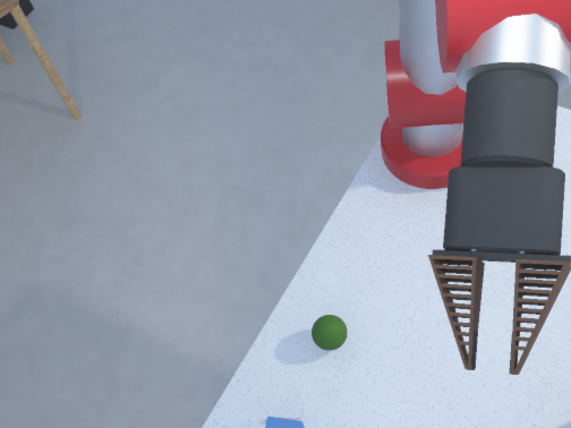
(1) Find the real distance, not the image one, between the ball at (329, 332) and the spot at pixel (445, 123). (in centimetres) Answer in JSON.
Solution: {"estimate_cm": 29.7}
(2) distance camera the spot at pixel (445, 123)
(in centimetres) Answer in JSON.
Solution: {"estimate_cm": 91.4}
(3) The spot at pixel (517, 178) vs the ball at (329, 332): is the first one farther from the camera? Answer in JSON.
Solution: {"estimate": false}
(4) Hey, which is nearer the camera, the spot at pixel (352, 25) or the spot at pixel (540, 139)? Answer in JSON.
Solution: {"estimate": "spot at pixel (540, 139)"}
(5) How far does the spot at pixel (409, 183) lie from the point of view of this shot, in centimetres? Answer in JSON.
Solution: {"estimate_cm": 99.6}
